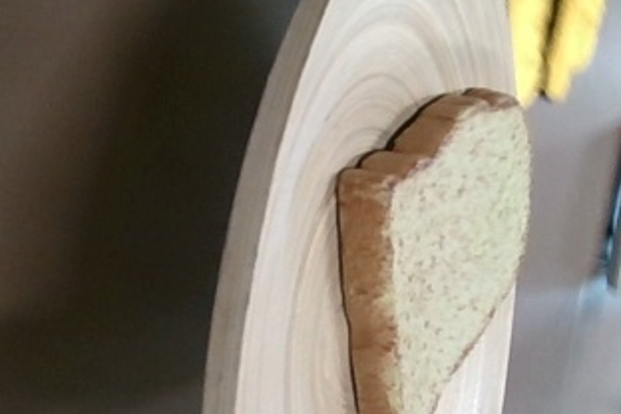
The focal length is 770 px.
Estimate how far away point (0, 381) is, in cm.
21.7
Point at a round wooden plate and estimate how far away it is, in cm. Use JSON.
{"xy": [399, 24], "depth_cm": 23.3}
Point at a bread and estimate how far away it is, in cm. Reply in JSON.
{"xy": [432, 207], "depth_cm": 25.2}
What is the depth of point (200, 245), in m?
0.282
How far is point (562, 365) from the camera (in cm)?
94.7
